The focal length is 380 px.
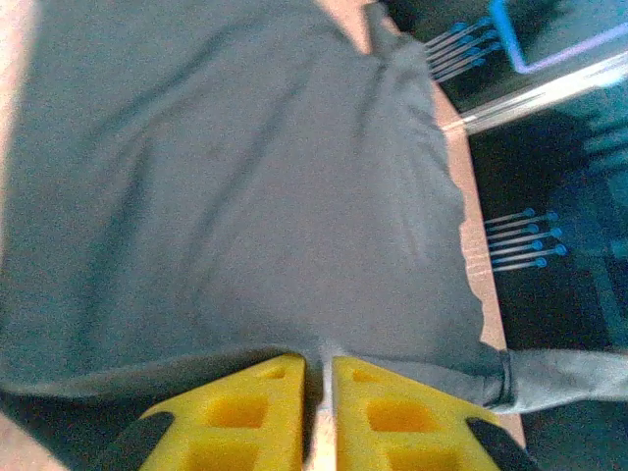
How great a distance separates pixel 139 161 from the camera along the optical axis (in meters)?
0.211

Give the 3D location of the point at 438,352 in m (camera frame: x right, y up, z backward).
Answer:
(0.149, -0.141, -0.457)

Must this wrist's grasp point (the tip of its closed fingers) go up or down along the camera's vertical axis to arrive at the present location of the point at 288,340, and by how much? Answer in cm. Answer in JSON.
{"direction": "down", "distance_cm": 4.0}

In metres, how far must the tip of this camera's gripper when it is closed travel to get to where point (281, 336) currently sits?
0.178

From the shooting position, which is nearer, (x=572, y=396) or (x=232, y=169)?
(x=232, y=169)

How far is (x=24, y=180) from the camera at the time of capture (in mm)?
164

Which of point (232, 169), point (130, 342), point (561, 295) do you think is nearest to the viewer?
point (130, 342)

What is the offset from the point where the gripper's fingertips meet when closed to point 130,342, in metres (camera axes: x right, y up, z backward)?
(-0.090, -0.018, -0.090)

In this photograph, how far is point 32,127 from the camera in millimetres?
172

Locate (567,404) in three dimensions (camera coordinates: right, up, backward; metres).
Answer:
(0.465, -0.311, -0.692)

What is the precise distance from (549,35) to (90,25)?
79.6 centimetres

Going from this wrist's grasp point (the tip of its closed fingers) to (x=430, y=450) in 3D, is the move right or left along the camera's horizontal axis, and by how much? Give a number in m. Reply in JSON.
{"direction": "right", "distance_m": 0.017}

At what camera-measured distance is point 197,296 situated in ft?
0.722

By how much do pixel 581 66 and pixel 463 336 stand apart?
64.9 centimetres

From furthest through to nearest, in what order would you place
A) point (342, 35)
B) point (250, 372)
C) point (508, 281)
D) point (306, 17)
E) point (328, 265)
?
point (508, 281) → point (342, 35) → point (306, 17) → point (328, 265) → point (250, 372)

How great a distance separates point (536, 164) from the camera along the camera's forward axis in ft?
2.709

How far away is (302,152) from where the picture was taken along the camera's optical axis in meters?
0.341

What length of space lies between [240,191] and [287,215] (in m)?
0.048

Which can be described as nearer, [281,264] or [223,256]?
[223,256]

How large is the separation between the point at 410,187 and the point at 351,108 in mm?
151

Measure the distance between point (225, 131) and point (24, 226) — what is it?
5.60 inches

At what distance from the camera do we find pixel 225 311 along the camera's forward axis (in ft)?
0.763

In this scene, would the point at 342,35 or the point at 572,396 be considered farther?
the point at 342,35

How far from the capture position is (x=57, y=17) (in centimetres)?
19.3

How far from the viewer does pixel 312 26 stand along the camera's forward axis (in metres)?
0.412

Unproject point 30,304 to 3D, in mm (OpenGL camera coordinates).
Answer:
(-117, -29, -156)

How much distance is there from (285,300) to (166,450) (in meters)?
0.222
